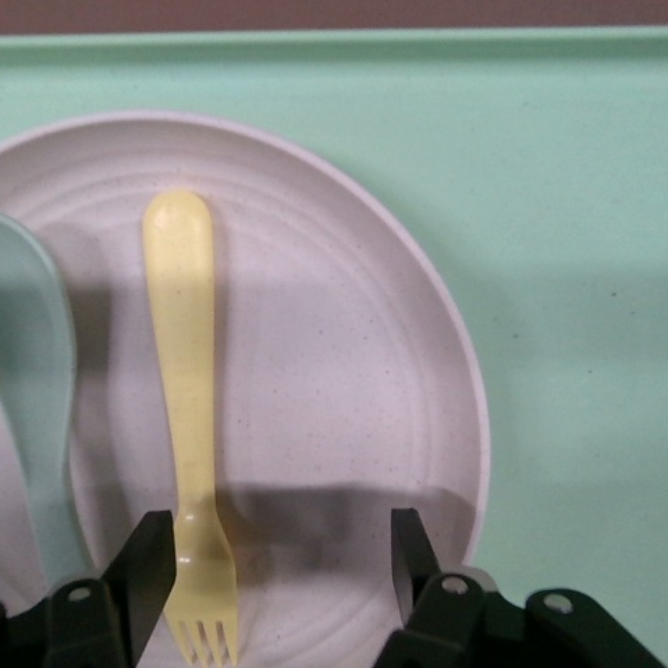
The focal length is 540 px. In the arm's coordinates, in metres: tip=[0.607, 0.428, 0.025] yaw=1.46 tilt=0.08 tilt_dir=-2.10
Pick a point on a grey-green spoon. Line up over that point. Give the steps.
Grey-green spoon: pixel (10, 350)
Going straight down, the gripper lands at: (288, 511)
Error right in the picture ≈ -0.082 m
Error up in the picture ≈ 0.056 m
Picture right, in the arm's axes = (cos(yaw), sin(yaw)) = (cos(1.46), sin(1.46)) = (0.111, 0.994)
Picture up, in the arm's axes = (-sin(yaw), cos(yaw)) = (-0.994, 0.111)
Move = error right · picture right + error up · picture up = -0.082 · (0.111, 0.994) + 0.056 · (-0.994, 0.111) = (-0.065, -0.075) m
Target = tip + move = (0.607, 0.428) + (-0.065, -0.075) = (0.542, 0.353) m
Length of the move = √((-0.065)² + (-0.075)²) = 0.099 m
Lined up before the move (within 0.02 m)? 0.099 ≥ 0.02, so no
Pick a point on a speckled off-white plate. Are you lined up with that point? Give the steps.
Speckled off-white plate: pixel (343, 362)
Going straight down, the gripper lands at: (288, 511)
Error right in the picture ≈ 0.019 m
Error up in the picture ≈ 0.049 m
Picture right, in the arm's axes = (cos(yaw), sin(yaw)) = (cos(1.46), sin(1.46)) = (0.111, 0.994)
Picture up, in the arm's axes = (-sin(yaw), cos(yaw)) = (-0.994, 0.111)
Move = error right · picture right + error up · picture up = 0.019 · (0.111, 0.994) + 0.049 · (-0.994, 0.111) = (-0.047, 0.024) m
Target = tip + move = (0.607, 0.428) + (-0.047, 0.024) = (0.560, 0.452) m
Length of the move = √((-0.047)² + 0.024²) = 0.053 m
Lined up (within 0.02 m)? 0.053 ≥ 0.02, so no
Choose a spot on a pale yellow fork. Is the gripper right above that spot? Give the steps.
Pale yellow fork: pixel (185, 362)
Going straight down, the gripper lands at: (288, 511)
Error right in the picture ≈ -0.030 m
Error up in the picture ≈ 0.051 m
Picture right, in the arm's axes = (cos(yaw), sin(yaw)) = (cos(1.46), sin(1.46)) = (0.111, 0.994)
Picture up, in the arm's axes = (-sin(yaw), cos(yaw)) = (-0.994, 0.111)
Move = error right · picture right + error up · picture up = -0.030 · (0.111, 0.994) + 0.051 · (-0.994, 0.111) = (-0.054, -0.024) m
Target = tip + move = (0.607, 0.428) + (-0.054, -0.024) = (0.553, 0.404) m
Length of the move = √((-0.054)² + (-0.024)²) = 0.059 m
Lined up (within 0.02 m)? 0.059 ≥ 0.02, so no
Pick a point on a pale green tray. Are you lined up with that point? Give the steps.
Pale green tray: pixel (606, 279)
Going straight down, the gripper lands at: (288, 511)
Error right in the picture ≈ 0.103 m
Error up in the picture ≈ 0.076 m
Picture right, in the arm's axes = (cos(yaw), sin(yaw)) = (cos(1.46), sin(1.46)) = (0.111, 0.994)
Picture up, in the arm's axes = (-sin(yaw), cos(yaw)) = (-0.994, 0.111)
Move = error right · picture right + error up · picture up = 0.103 · (0.111, 0.994) + 0.076 · (-0.994, 0.111) = (-0.064, 0.111) m
Target = tip + move = (0.607, 0.428) + (-0.064, 0.111) = (0.543, 0.539) m
Length of the move = √((-0.064)² + 0.111²) = 0.128 m
Lined up (within 0.02 m)? 0.128 ≥ 0.02, so no
